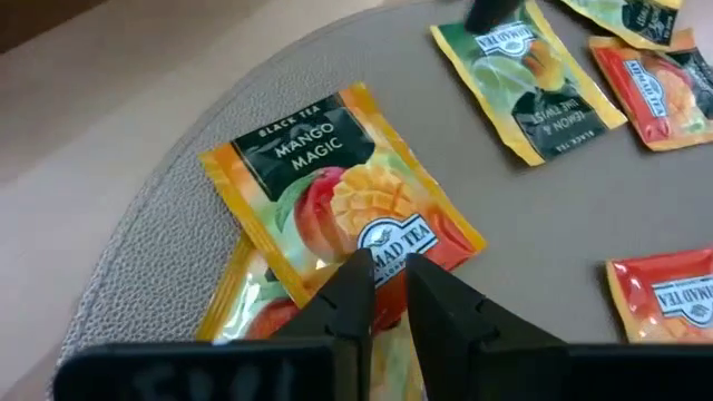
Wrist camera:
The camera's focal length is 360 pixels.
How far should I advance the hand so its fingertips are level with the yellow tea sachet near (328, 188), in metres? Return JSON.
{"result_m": 0.015}
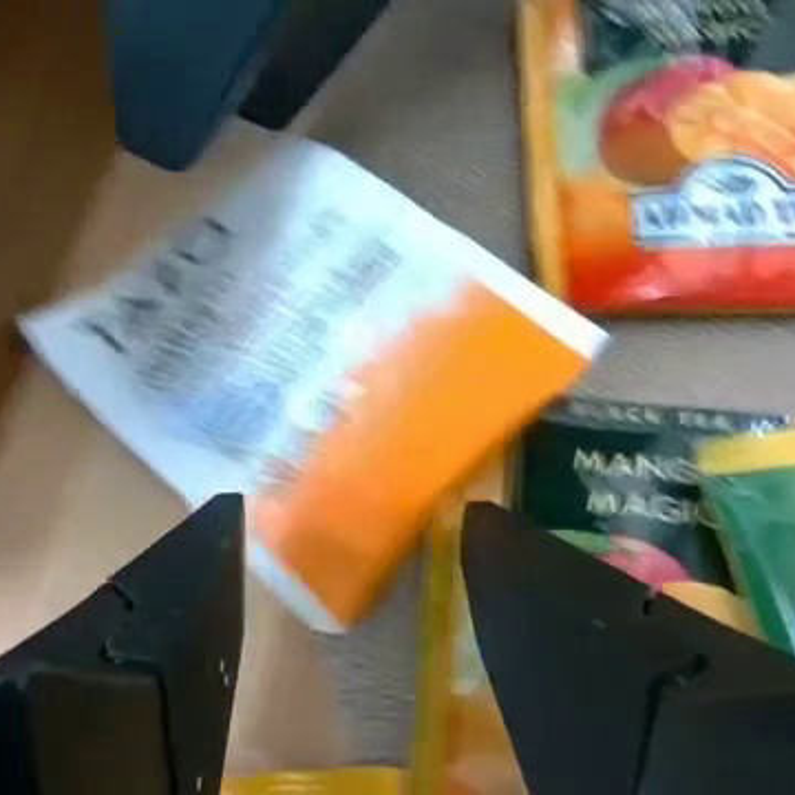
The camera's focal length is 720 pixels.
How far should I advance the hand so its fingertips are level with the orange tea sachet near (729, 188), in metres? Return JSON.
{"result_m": 0.029}
